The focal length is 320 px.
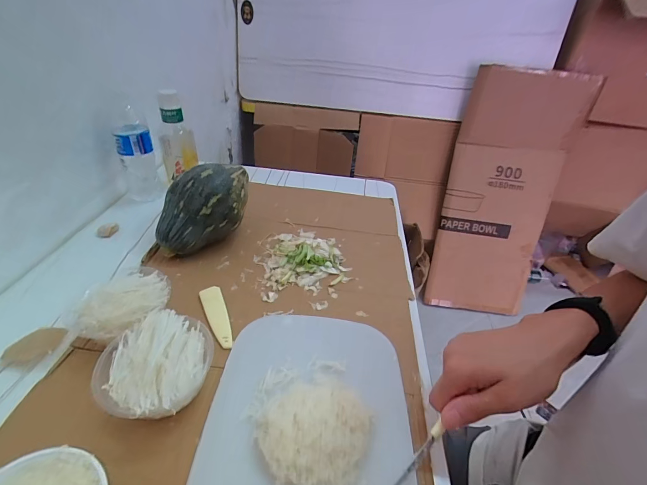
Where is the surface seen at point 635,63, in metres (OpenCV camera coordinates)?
(1.010, -0.579, 1.029)

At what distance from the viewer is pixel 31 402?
337 mm

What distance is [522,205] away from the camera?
1.25m

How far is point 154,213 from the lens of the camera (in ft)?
2.08

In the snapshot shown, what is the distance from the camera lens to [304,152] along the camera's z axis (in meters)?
1.44

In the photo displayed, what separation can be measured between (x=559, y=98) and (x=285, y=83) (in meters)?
0.99

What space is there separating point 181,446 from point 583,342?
0.41m

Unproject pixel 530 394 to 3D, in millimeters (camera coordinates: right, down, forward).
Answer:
(182, 134, 279)

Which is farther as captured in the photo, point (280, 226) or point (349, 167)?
point (349, 167)

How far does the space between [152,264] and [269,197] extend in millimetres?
264

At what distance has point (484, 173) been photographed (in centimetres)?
123.0

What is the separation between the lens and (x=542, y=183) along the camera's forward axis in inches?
48.17

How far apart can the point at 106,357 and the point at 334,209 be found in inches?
18.29

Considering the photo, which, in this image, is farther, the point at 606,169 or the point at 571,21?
the point at 606,169

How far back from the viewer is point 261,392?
1.166 ft

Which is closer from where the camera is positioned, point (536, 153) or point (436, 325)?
point (536, 153)

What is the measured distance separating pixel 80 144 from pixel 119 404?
1.547ft

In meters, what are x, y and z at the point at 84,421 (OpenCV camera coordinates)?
(-0.244, 0.184, 0.325)

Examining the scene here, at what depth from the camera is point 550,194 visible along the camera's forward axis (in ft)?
4.09

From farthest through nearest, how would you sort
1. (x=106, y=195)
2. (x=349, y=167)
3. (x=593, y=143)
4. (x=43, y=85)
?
(x=349, y=167) > (x=593, y=143) > (x=106, y=195) > (x=43, y=85)

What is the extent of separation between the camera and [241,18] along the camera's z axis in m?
1.11

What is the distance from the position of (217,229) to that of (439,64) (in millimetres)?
966

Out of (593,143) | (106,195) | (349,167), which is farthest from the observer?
(349,167)
